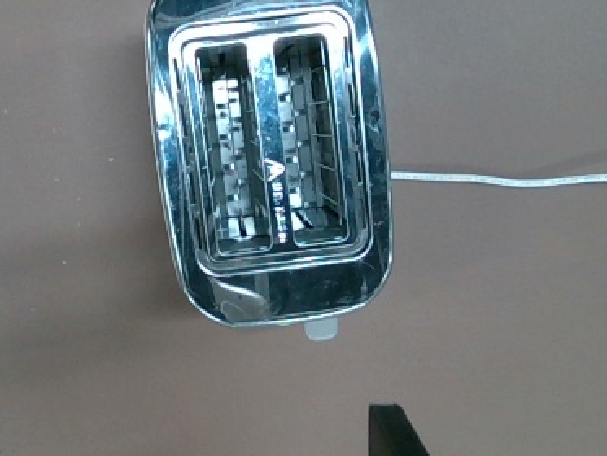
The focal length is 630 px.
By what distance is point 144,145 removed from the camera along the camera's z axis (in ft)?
1.898

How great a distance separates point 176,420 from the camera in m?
0.626

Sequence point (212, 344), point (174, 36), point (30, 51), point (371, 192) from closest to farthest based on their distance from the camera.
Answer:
point (174, 36)
point (371, 192)
point (30, 51)
point (212, 344)

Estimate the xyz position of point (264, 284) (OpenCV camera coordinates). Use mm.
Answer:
(-27, 38, 433)

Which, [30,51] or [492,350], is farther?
[492,350]

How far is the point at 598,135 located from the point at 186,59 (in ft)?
1.397

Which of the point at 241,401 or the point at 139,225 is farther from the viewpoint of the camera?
the point at 241,401

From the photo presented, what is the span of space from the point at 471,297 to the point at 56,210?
41.1 centimetres

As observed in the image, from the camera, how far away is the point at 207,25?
1.301 feet

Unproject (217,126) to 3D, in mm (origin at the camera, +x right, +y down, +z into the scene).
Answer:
(-76, -89, 545)

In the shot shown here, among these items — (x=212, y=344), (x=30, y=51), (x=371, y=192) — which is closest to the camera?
(x=371, y=192)

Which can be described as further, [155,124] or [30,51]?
[30,51]

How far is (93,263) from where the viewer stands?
0.590 m

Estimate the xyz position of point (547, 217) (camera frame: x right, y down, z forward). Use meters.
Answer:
(0.234, -0.011, 0.641)

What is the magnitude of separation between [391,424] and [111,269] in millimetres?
493

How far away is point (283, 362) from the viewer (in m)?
0.631

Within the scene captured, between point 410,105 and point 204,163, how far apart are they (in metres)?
0.263

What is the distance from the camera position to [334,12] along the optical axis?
407 millimetres

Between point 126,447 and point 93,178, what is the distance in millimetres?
270

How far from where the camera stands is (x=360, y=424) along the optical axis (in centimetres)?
65.1

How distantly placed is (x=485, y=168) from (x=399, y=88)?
0.114 metres

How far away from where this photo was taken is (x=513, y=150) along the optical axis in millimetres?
626

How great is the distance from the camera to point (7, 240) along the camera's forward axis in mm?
575
